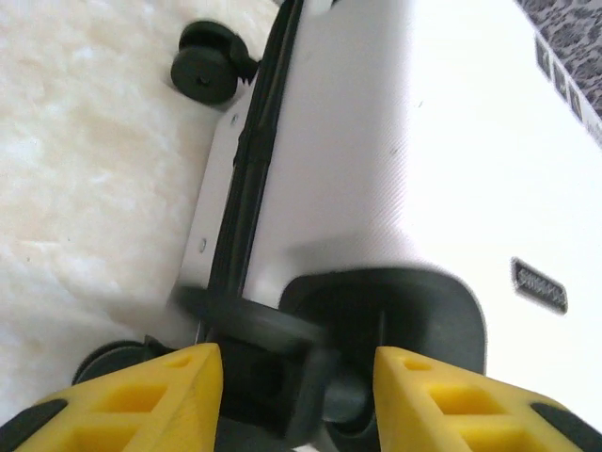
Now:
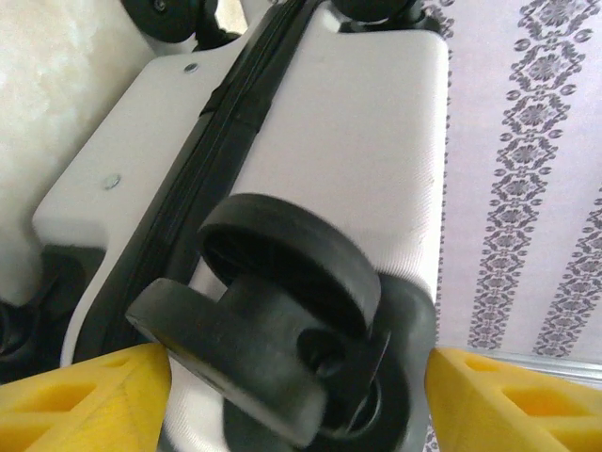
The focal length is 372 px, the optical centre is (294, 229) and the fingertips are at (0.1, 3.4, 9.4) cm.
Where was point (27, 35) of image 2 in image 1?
[135, 164]
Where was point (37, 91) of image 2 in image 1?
[155, 197]
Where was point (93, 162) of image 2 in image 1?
[194, 231]
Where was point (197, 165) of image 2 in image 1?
[228, 218]
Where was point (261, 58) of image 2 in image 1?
[264, 88]
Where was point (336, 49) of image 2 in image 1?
[320, 35]
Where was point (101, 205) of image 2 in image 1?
[199, 266]
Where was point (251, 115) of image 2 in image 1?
[260, 150]
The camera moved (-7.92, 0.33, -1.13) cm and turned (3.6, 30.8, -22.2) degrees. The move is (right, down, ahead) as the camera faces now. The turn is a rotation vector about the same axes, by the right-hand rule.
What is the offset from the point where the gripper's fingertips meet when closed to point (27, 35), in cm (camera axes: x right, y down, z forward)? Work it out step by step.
Match in image 1: (135, 164)
Lens distortion: small
With the camera's turn undone = (135, 164) rotated by (-3.6, -30.8, 22.2) degrees = (-138, 29)
Disparity in x = -138 − 27 = -165 px
Pixels from centre = -138 − 294 = -432 px
Depth = (focal length × move right − pixels from centre × move ahead) / disparity = (372 × (-7.92) − (-432) × (-1.13)) / (-165) = (-2946.24 − 488.16) / (-165) = -3434.4 / (-165) = 20.8 cm
Right of the camera ≈ -15.2 cm
Down from the camera ≈ -11.0 cm
Offset = (right, down, depth) − fingertips = (-15.2, -11.0, 20.8) − (0.1, 3.4, 9.4) = (-15.3, -14.4, 11.4) cm
Between the fingers? no
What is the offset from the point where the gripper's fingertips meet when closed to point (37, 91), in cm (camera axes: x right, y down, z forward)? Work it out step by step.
Match in image 1: (155, 197)
Lens distortion: small
With the camera's turn undone = (155, 197) rotated by (-3.6, -30.8, 22.2) degrees = (-124, 88)
Disparity in x = -124 − 37 = -161 px
Pixels from centre = -124 − 294 = -418 px
Depth = (focal length × move right − pixels from centre × move ahead) / disparity = (372 × (-7.92) − (-418) × (-1.13)) / (-161) = (-2946.24 − 472.34) / (-161) = -3418.58 / (-161) = 21.2 cm
Right of the camera ≈ -14.9 cm
Down from the camera ≈ -8.0 cm
Offset = (right, down, depth) − fingertips = (-14.9, -8.0, 21.2) − (0.1, 3.4, 9.4) = (-15.0, -11.4, 11.8) cm
Between the fingers? no
